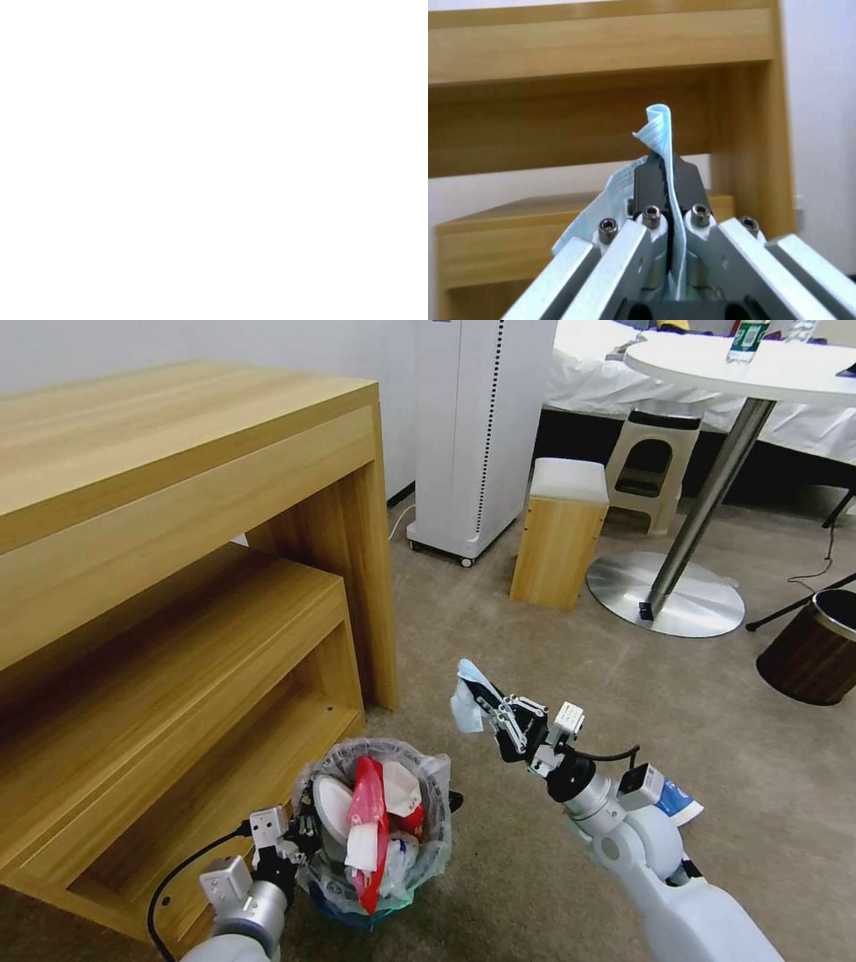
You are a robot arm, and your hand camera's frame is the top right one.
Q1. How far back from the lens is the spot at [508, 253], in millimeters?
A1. 399

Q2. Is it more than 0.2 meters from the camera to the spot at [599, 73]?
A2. yes

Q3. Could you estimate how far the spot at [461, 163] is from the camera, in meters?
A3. 0.696

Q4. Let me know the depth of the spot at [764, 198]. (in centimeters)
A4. 42.9

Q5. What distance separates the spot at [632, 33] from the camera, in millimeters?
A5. 391

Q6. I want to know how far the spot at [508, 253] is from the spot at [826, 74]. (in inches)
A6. 61.6

